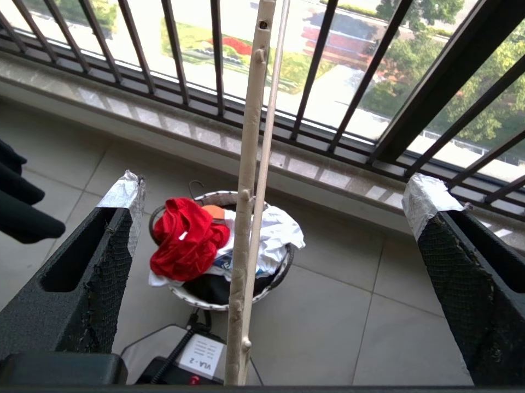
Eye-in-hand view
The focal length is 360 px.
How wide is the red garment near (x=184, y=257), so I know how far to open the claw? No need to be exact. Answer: Just about 19 centimetres.
